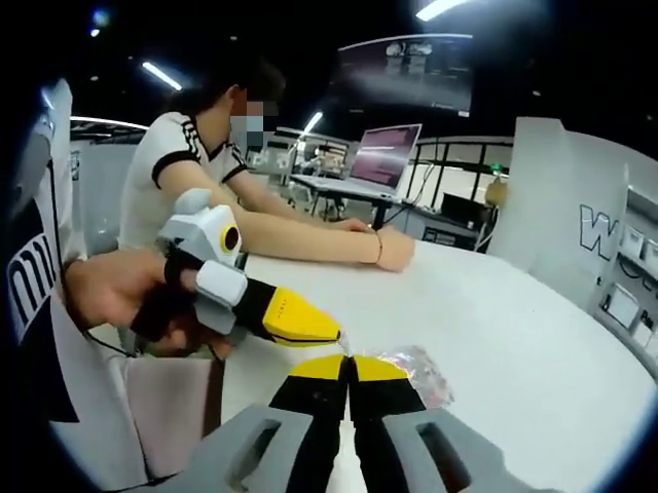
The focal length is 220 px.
The resealable bag at 416,372 and the white table at 514,339 sit about 22.5 cm from each other.
The z-distance from the camera to the white table at 514,339 is 25.0 cm.
Of point 446,158 and the resealable bag at 416,372, nearest the camera position is the resealable bag at 416,372.
The camera is separated from point 387,172 by 63.7 cm.
Point 316,241 sits 34.3 cm from the camera.
The direct distance between point 445,153 and point 430,115 works out to 418.4 cm.
The distance from the camera to point 428,146 is 423.6 cm.
The distance from the camera to point 441,257 comes out to 61.9 cm.
